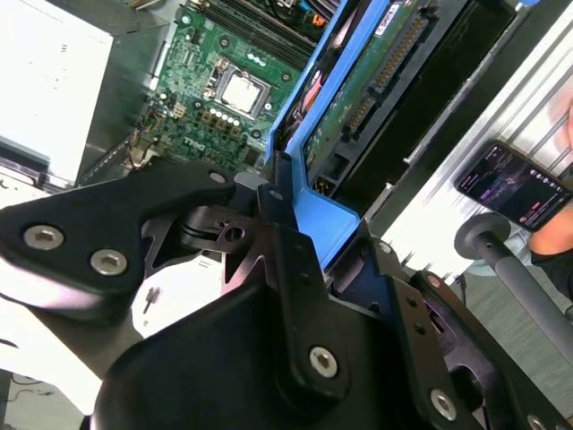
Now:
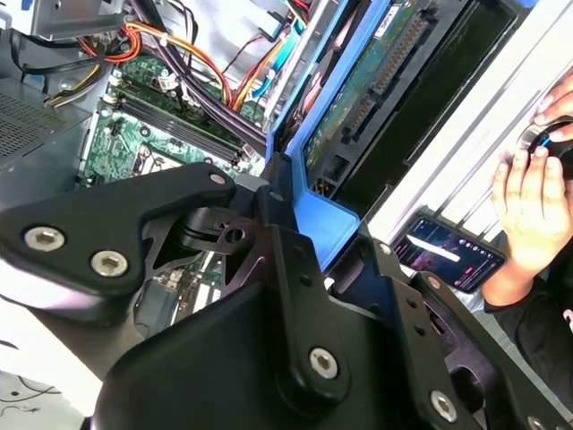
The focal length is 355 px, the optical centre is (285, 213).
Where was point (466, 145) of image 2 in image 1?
[547, 64]
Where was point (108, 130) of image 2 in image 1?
[187, 39]
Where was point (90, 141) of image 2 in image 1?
[165, 54]
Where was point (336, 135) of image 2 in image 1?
moved
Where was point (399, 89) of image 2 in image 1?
moved
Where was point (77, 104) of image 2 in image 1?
[154, 11]
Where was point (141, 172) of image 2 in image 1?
[217, 87]
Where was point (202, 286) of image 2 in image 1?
hidden
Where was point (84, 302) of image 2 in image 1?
on the gripper
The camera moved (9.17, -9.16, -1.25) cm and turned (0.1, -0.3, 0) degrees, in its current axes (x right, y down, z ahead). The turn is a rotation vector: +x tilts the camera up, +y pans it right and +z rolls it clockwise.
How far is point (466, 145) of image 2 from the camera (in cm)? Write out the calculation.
In image 1: (547, 64)
Lens distortion: small
With the camera's turn undone = (547, 64) rotated by (-0.1, 0.3, 0) degrees = (550, 64)
Disparity in x = 550 - 466 = 84 px
Pixels from centre = 550 - 285 = 265 px
Depth = (focal length * move right - pixels from centre * move ahead) / disparity = (355 * 9.17 - 265 * (-1.25)) / 84 = (3255.35 - (-331.25)) / 84 = 3586.6 / 84 = 42.7 cm
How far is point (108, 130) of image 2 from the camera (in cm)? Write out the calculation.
In image 1: (187, 39)
Lens distortion: small
With the camera's turn undone = (187, 39) rotated by (-0.1, 0.3, 0) degrees = (189, 40)
Disparity in y = 40 - 130 = -90 px
Pixels from centre = 40 - 213 = -173 px
Depth = (focal length * move down - pixels from centre * move ahead) / disparity = (355 * (-9.16) - (-173) * (-1.25)) / (-90) = (-3251.8 - 216.25) / (-90) = -3468.05 / (-90) = 38.5 cm
